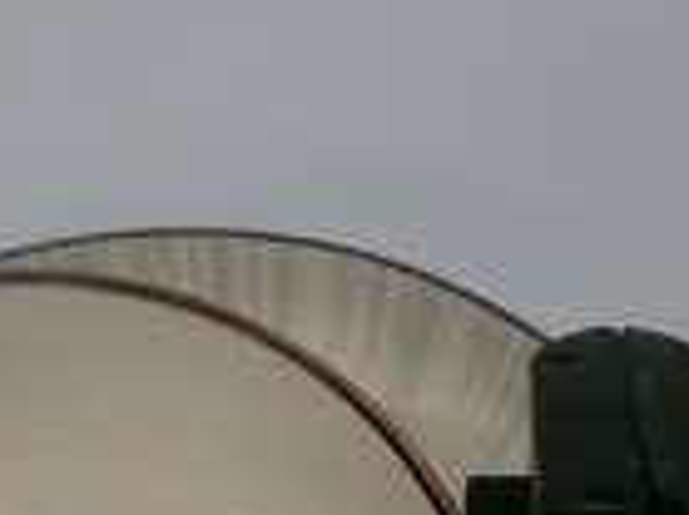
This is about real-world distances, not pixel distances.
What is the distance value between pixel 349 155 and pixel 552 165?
46 mm

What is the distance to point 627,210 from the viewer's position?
237mm

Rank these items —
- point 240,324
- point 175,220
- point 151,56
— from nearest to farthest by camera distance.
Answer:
point 240,324, point 175,220, point 151,56

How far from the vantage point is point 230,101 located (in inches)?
10.19

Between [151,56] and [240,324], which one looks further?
[151,56]

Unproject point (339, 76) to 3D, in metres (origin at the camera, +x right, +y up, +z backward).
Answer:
(0.000, 0.042, -0.262)

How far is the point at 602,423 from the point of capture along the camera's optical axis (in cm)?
9.5

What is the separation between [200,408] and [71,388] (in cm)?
1.6

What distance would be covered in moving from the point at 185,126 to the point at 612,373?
0.517 ft

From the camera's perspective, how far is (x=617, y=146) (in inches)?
9.77

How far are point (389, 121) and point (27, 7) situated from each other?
91 millimetres

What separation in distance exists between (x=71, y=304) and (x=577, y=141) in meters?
0.15

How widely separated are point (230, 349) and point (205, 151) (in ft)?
0.41

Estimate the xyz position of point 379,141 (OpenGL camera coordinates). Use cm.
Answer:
(0.9, 2.6, -25.1)

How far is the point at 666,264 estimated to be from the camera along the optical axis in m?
0.23

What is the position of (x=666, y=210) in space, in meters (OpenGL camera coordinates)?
(0.072, 0.011, -0.237)

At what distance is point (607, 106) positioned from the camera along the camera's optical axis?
0.837 ft

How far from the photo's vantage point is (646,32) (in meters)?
0.27

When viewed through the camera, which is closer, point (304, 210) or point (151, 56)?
point (304, 210)

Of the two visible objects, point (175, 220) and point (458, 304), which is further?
point (175, 220)

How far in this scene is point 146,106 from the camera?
25.8 cm

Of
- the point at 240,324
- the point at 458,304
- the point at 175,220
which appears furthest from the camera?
the point at 175,220

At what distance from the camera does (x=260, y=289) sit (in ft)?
0.61
